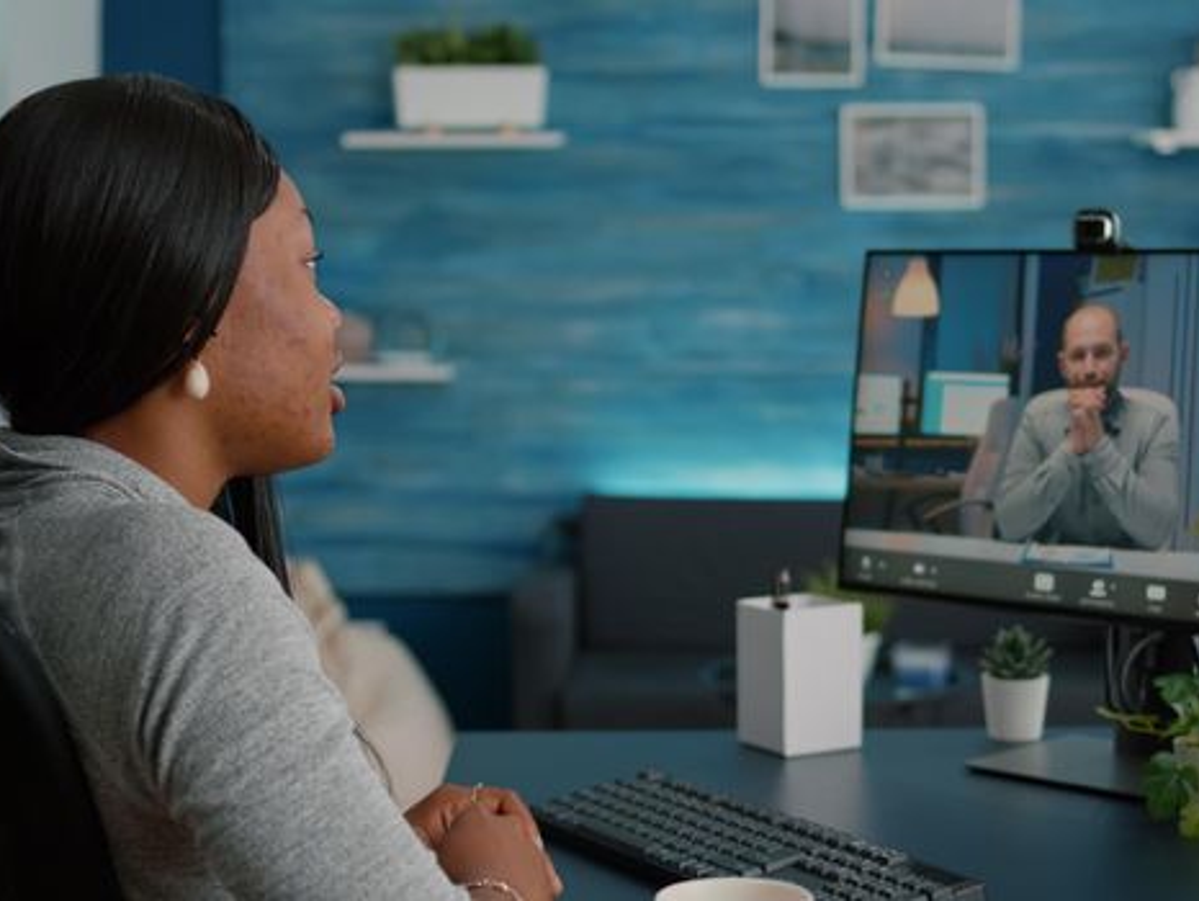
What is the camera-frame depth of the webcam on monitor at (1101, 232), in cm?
203.9
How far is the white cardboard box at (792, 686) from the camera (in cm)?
210.0
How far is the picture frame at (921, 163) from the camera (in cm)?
530.9
